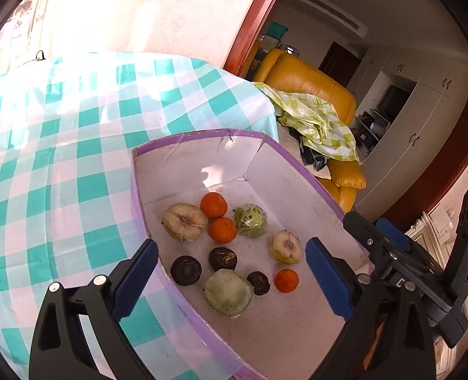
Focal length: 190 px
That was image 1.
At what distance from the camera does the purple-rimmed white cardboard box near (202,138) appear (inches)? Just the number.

10.7

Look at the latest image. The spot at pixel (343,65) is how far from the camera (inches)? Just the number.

126.0

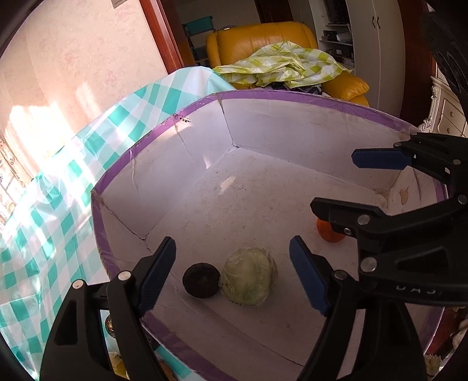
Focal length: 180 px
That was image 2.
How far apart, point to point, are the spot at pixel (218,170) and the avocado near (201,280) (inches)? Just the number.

7.5

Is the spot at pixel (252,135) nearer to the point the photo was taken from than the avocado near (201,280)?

Nope

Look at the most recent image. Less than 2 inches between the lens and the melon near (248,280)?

Nope

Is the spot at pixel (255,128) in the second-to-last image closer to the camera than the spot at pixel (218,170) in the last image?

Nope

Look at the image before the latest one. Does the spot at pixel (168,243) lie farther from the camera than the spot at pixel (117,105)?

Nope

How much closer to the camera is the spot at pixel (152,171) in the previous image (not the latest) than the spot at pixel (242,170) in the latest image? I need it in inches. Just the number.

2.0

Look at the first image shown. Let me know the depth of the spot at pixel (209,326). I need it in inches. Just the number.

4.1

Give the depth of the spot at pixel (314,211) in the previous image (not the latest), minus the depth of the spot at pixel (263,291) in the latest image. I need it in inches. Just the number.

6.6

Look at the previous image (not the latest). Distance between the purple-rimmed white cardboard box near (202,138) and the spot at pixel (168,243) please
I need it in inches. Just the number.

6.5

